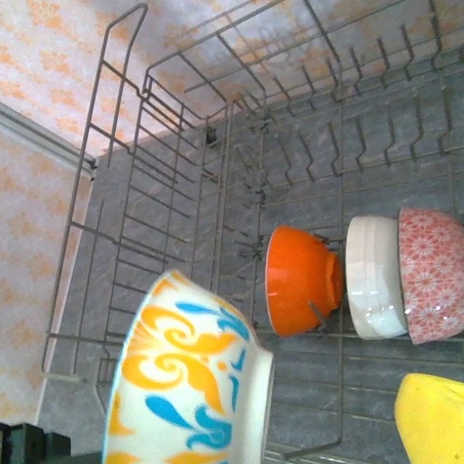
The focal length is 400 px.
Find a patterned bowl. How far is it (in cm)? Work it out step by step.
Position in the image: (186, 425)
Edge pixels: (115, 378), (269, 396)
Apparent span = √((269 - 115)² + (396 - 378)²) = 155 px
Physical span ≈ 6.5 cm
Depth = focal length × physical span / apparent span = 400 × 6.5 / 155 = 16.8 cm
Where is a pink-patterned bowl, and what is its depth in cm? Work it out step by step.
Position in the image: (447, 267)
Edge pixels: (440, 212), (453, 335)
Apparent span = √((453 - 440)² + (335 - 212)²) = 124 px
Physical span ≈ 9.5 cm
Depth = focal length × physical span / apparent span = 400 × 9.5 / 124 = 30.6 cm
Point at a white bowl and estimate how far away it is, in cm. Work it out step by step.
Position in the image: (371, 246)
Edge pixels: (369, 217), (379, 337)
Apparent span = √((379 - 369)² + (337 - 217)²) = 120 px
Physical span ≈ 10.4 cm
Depth = focal length × physical span / apparent span = 400 × 10.4 / 120 = 34.7 cm
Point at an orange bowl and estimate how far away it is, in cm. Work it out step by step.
Position in the image: (303, 271)
Edge pixels: (304, 231), (304, 331)
Apparent span = 331 - 231 = 100 px
Physical span ≈ 9.9 cm
Depth = focal length × physical span / apparent span = 400 × 9.9 / 100 = 39.6 cm
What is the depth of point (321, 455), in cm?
42.1
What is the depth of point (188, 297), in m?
0.178
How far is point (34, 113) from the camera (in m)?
0.791
